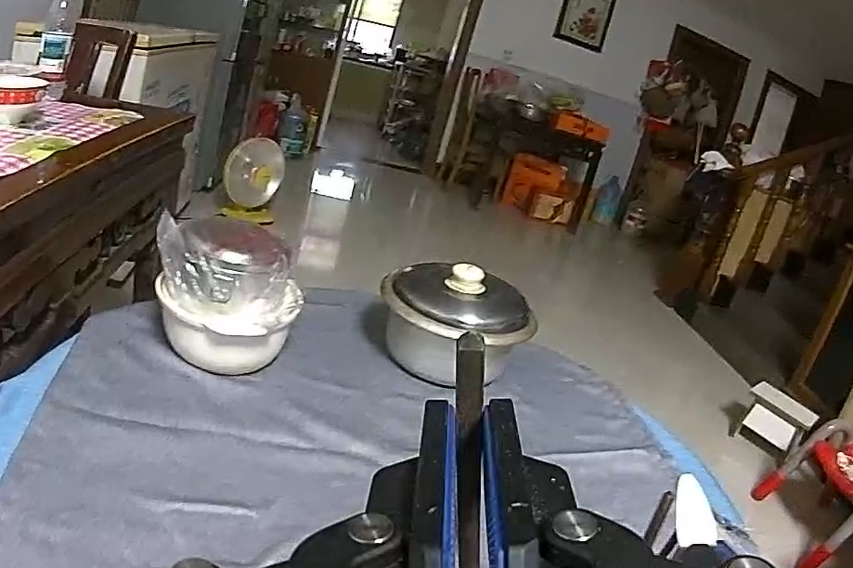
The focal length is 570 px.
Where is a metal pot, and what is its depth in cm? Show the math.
Location: (436, 300)
Edge pixels: (386, 328), (534, 316)
Span in pixels = sqrt((534 - 386)**2 + (328 - 316)**2) = 148 px
Physical span ~ 20.3 cm
Depth = focal length * physical span / span in pixels = 570 * 20.3 / 148 = 78.2 cm
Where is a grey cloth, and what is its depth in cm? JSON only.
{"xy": [142, 464], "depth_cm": 45.9}
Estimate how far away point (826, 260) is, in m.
3.226
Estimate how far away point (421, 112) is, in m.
5.143
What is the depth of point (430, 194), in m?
4.340
